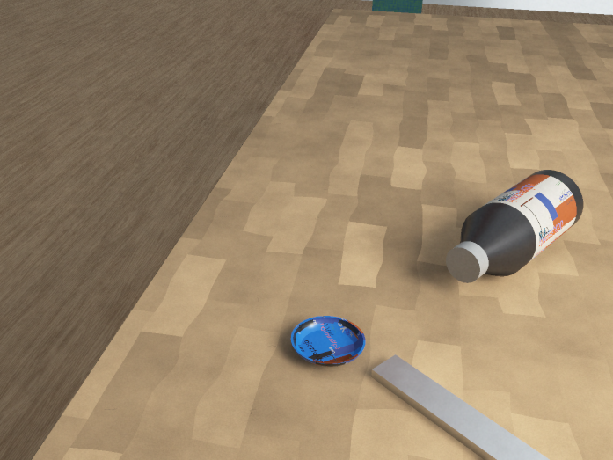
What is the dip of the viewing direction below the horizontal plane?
About 30°.

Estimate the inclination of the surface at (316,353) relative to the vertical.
About 90°.

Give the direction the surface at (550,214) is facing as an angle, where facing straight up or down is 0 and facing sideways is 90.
About 52°.

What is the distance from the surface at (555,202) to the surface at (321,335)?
About 9.4 inches.

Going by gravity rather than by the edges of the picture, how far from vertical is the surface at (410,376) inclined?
About 90°.

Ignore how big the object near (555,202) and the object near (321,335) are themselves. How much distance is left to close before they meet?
About 3.8 inches.

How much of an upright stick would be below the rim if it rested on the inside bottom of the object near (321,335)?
About 0.3 inches.

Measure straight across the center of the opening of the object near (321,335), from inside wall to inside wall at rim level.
About 2.0 inches.

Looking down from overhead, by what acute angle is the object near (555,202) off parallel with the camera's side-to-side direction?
About 47°.

